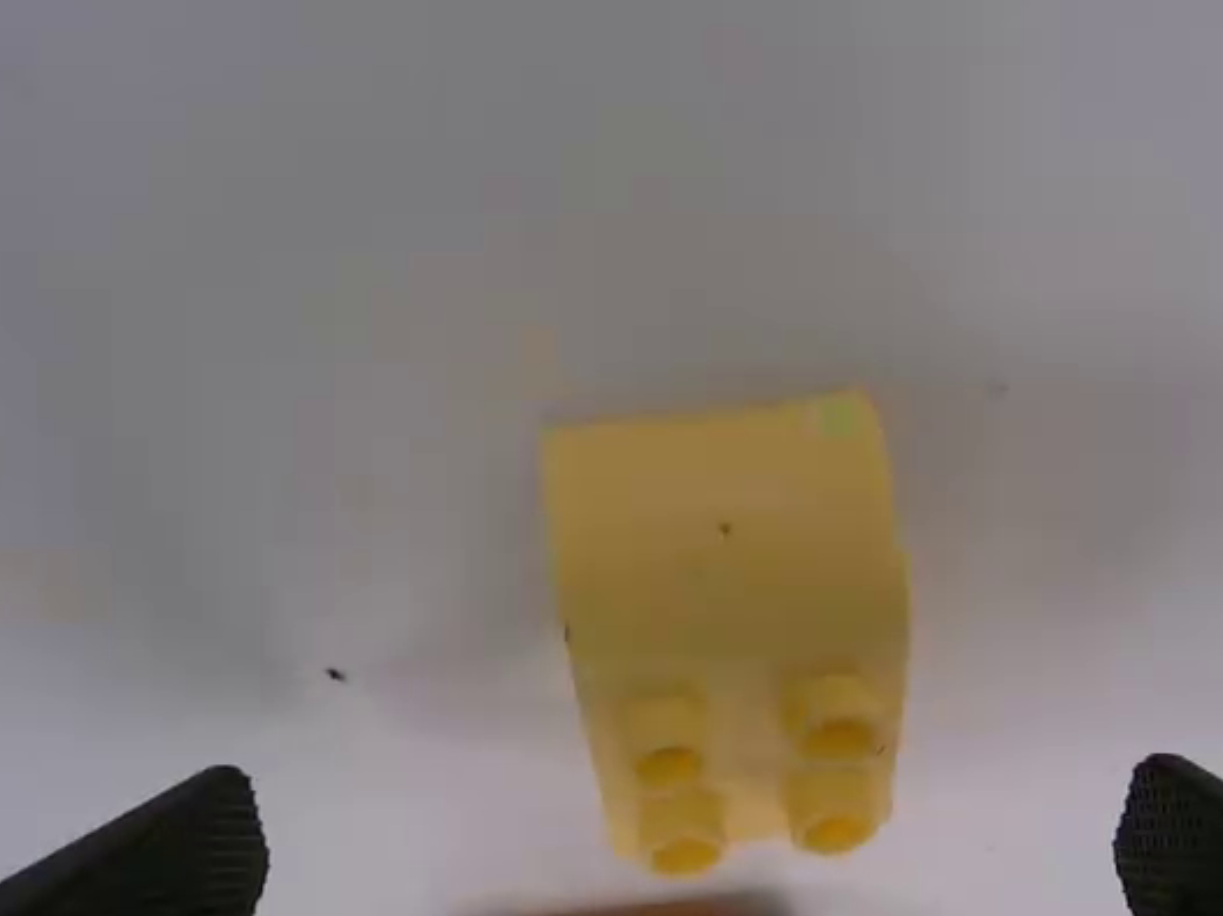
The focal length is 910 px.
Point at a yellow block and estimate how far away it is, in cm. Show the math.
Position in the image: (724, 542)
Edges: (572, 657), (904, 616)
Size in the image = √((904 − 572)² + (657 − 616)²) = 335 px
Physical size ≈ 3.0 cm
Depth = focal length × physical size / size in the image = 910 × 3.0 / 335 = 8.1 cm
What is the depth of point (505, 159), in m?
0.074
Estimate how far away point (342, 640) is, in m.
0.106
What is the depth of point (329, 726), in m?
0.115
